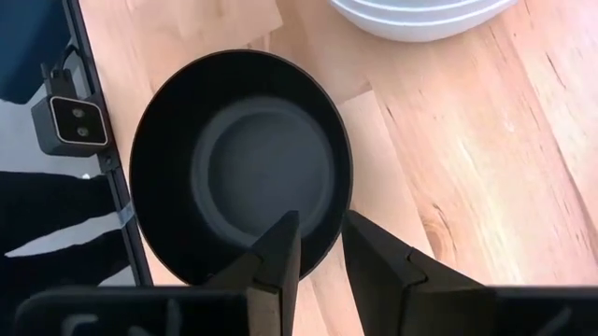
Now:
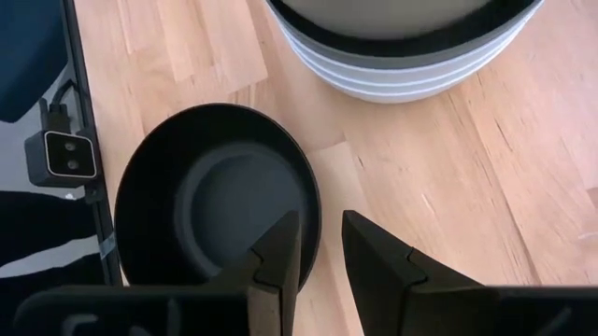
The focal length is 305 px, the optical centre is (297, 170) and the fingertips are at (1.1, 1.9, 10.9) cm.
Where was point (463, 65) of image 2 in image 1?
out of view
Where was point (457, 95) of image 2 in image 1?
[499, 28]
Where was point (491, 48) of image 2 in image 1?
out of view
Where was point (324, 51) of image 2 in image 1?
out of view
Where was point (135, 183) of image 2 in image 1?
[148, 148]
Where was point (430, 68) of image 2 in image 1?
out of view
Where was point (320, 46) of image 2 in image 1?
out of view
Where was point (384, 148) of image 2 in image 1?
[416, 95]
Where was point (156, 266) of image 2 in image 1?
[177, 234]
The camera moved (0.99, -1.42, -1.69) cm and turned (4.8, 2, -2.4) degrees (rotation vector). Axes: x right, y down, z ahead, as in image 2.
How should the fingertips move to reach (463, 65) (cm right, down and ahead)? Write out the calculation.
Match in image 1: out of view, so can't triangulate
Depth ≈ 14.6 cm
Right of the camera ≈ 8.1 cm
Down from the camera ≈ -5.1 cm
From the fingertips = (right, down, depth) - fingertips = (8.1, -5.1, 14.6) - (1.1, 1.9, 10.9) = (7.0, -7.0, 3.7) cm
If I closed now, would that point be between the fingertips? no
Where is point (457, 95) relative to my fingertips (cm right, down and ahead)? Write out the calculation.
Match in image 1: (499, 28)
Lens distortion: small
With the camera's turn undone = (499, 28) rotated by (-4.8, -2, 2.4) degrees = (483, 68)
Disparity in y = 68 - 95 = -27 px
Pixels from centre = 68 - 170 = -102 px
Depth = (focal length × move down - pixels from centre × move ahead) / disparity = (305 × (-1.42) - (-102) × (-1.69)) / (-27) = (-433.1 - 172.38) / (-27) = -605.48 / (-27) = 22.4 cm
Right of the camera ≈ 11.9 cm
Down from the camera ≈ -5.6 cm
From the fingertips = (right, down, depth) - fingertips = (11.9, -5.6, 22.4) - (1.1, 1.9, 10.9) = (10.8, -7.5, 11.5) cm
If I closed now, would that point be between the fingertips? no
